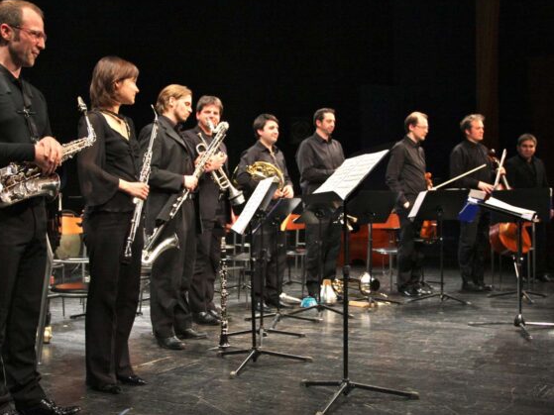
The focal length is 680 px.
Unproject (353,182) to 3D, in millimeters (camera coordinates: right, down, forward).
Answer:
(386, -125, 3422)

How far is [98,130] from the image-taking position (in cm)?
341

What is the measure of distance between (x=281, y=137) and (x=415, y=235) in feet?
13.3

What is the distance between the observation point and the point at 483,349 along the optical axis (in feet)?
15.2

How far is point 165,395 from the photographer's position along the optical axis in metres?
3.53

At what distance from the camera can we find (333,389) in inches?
143

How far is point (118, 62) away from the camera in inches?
138

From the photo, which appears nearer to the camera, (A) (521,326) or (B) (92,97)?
(B) (92,97)

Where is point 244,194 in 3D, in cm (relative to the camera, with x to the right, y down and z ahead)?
(-30, -12, 626)

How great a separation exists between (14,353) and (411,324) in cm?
346

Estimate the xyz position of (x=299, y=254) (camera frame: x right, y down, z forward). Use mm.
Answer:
(254, 519, 7538)

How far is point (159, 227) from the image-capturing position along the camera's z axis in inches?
174

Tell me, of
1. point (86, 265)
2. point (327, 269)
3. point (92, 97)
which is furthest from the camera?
point (86, 265)

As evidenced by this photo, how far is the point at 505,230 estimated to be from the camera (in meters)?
7.30

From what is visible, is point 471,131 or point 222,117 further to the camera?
point 222,117

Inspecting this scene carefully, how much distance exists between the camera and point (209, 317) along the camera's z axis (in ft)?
18.2

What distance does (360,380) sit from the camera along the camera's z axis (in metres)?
3.82

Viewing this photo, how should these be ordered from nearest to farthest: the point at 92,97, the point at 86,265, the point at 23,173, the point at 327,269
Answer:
the point at 23,173, the point at 92,97, the point at 327,269, the point at 86,265

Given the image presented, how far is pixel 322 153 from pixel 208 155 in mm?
1940

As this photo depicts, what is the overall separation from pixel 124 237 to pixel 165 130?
4.50ft

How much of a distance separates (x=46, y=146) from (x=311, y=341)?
2722 millimetres

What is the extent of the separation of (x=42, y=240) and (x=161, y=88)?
23.4ft
